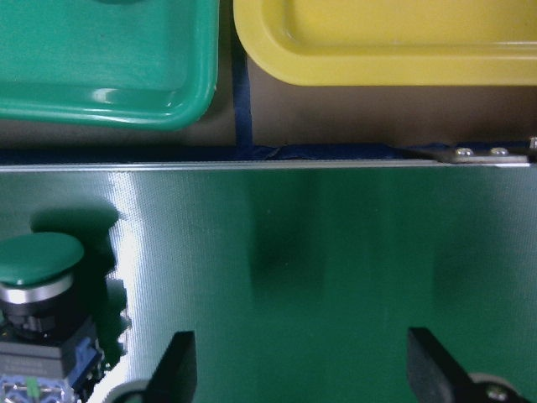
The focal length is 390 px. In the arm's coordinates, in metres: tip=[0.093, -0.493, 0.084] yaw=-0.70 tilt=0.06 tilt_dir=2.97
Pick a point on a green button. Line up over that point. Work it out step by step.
Green button: at (32, 258)
Where the gripper would land: (298, 319)
Error right in the picture ≈ -0.110 m
Error up in the picture ≈ 0.036 m
Picture right, in the arm's axes = (cos(yaw), sin(yaw)) = (cos(-0.70), sin(-0.70)) = (0.765, -0.644)
Picture up, in the arm's axes = (-sin(yaw), cos(yaw)) = (0.644, 0.765)
Move = error right * picture right + error up * picture up = -0.110 * (0.765, -0.644) + 0.036 * (0.644, 0.765) = (-0.061, 0.098) m
New position = tip + move = (0.093, -0.493) + (-0.061, 0.098) = (0.032, -0.395) m
Length of the move = sqrt((-0.061)^2 + 0.098^2) = 0.115 m
Lined up to begin with (within 0.02 m)? 0.115 >= 0.02, so no
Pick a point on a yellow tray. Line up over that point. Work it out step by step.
Yellow tray: at (308, 42)
Where the gripper would land: (298, 319)
Error right in the picture ≈ 0.008 m
Error up in the picture ≈ 0.136 m
Picture right, in the arm's axes = (cos(yaw), sin(yaw)) = (cos(-0.70), sin(-0.70)) = (0.765, -0.644)
Picture up, in the arm's axes = (-sin(yaw), cos(yaw)) = (0.644, 0.765)
Move = error right * picture right + error up * picture up = 0.008 * (0.765, -0.644) + 0.136 * (0.644, 0.765) = (0.094, 0.099) m
New position = tip + move = (0.093, -0.493) + (0.094, 0.099) = (0.187, -0.394) m
Length of the move = sqrt(0.094^2 + 0.099^2) = 0.137 m
Lined up to begin with (within 0.02 m)? 0.137 >= 0.02, so no
